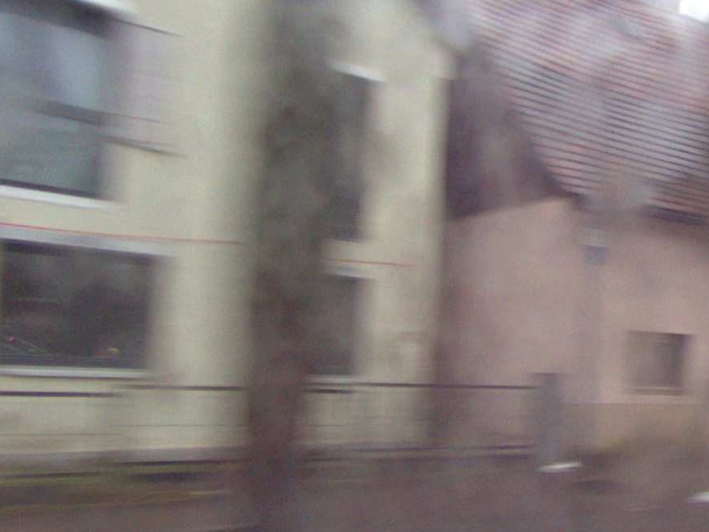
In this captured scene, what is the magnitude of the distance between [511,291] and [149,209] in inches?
188

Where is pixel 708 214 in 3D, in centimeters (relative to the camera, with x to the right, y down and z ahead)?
(528, -80, 1129)

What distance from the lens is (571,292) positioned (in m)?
10.3

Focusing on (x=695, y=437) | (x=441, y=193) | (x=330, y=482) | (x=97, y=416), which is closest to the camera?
(x=330, y=482)

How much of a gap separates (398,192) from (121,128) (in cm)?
359

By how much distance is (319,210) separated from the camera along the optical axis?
18.1 ft

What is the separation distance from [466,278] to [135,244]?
16.0ft

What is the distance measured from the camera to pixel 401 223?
38.1 feet

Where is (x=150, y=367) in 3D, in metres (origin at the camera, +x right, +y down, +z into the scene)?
(-2.35, 1.18, 10.06)

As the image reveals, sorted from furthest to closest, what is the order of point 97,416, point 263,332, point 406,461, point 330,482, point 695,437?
1. point 695,437
2. point 97,416
3. point 406,461
4. point 330,482
5. point 263,332

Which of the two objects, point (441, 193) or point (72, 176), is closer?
point (72, 176)

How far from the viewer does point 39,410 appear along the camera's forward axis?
9546 millimetres

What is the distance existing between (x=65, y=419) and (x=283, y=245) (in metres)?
5.32

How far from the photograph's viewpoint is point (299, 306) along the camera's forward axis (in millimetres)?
5437

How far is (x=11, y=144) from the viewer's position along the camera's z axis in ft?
31.8

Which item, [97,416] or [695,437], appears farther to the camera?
[695,437]

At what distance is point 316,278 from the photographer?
5.50 m

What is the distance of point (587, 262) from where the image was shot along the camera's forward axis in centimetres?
968

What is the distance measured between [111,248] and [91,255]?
0.75ft

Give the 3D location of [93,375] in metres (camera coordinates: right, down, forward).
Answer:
(-2.88, 1.22, 9.80)

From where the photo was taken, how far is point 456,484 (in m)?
7.94

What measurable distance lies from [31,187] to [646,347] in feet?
25.6

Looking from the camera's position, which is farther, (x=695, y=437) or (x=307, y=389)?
(x=695, y=437)
